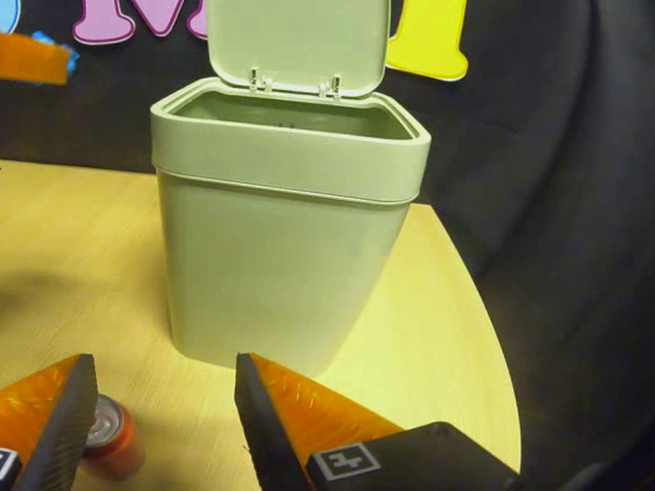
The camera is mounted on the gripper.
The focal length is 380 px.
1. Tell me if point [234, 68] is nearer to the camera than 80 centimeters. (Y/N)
Y
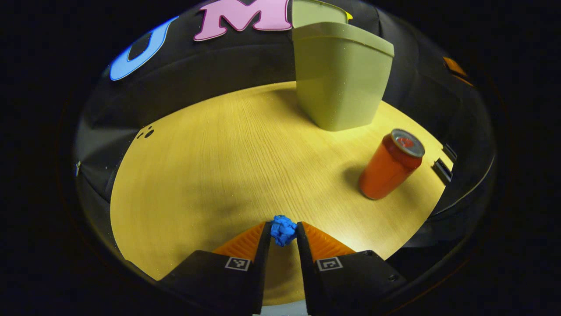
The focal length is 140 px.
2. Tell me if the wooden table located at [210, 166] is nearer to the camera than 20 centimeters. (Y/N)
N
